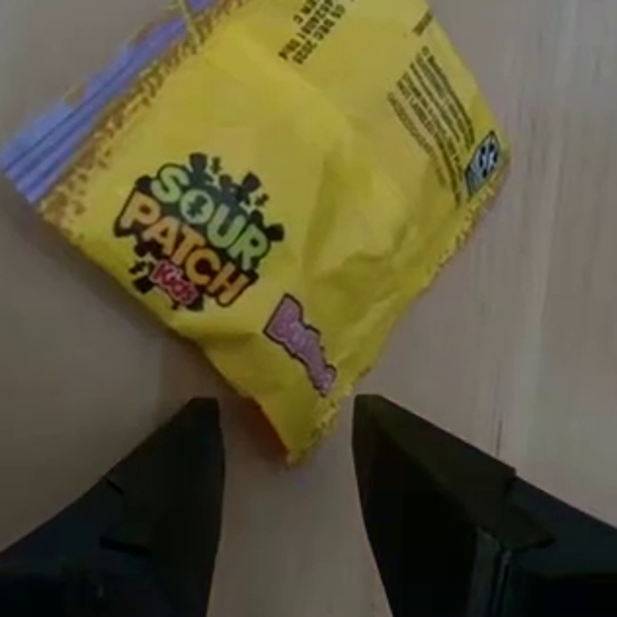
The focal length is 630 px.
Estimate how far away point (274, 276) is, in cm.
9.7
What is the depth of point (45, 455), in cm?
9.5
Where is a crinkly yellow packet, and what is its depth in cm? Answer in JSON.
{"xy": [264, 166], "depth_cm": 9.6}
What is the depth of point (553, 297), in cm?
14.2
